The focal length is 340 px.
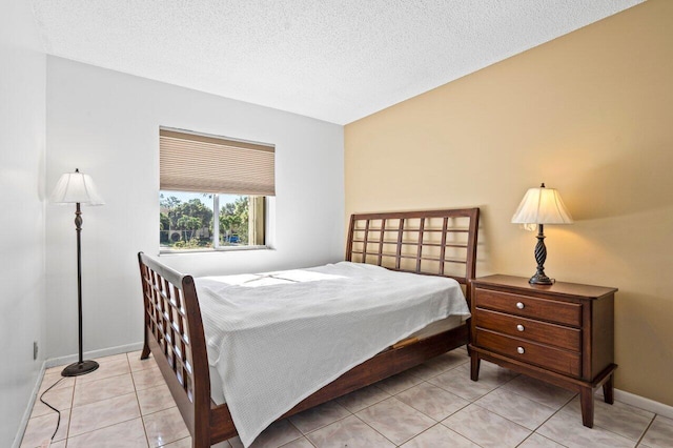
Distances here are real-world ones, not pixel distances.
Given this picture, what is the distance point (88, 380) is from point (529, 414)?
3.02 m

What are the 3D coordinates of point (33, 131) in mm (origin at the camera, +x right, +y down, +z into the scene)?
(-2014, -611, 2275)

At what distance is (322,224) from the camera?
4434 mm

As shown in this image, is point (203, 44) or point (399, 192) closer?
point (203, 44)

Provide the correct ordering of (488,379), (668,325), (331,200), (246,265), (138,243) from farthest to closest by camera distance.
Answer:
(331,200) → (246,265) → (138,243) → (488,379) → (668,325)

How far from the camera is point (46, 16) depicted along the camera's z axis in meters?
2.30

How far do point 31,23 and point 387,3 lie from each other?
233 centimetres

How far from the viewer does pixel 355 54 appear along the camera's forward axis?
278 centimetres

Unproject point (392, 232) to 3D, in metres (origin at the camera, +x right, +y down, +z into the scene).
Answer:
(0.64, 0.10, 3.89)

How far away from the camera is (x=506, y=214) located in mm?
2895

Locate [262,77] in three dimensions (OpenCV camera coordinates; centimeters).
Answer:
(-69, -136, 318)

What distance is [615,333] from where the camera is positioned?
2.29m

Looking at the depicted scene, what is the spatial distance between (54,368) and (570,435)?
142 inches

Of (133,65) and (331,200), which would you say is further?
(331,200)

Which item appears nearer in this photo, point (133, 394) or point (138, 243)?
point (133, 394)

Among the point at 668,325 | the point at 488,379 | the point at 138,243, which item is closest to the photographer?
the point at 668,325

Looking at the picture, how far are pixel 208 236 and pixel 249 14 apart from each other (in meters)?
2.24

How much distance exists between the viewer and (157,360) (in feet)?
7.91

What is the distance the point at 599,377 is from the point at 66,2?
401cm

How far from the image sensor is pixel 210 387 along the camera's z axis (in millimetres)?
1562

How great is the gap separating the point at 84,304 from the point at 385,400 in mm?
2582

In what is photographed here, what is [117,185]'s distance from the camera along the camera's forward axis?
3.05m

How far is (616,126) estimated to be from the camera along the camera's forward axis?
2.28 meters
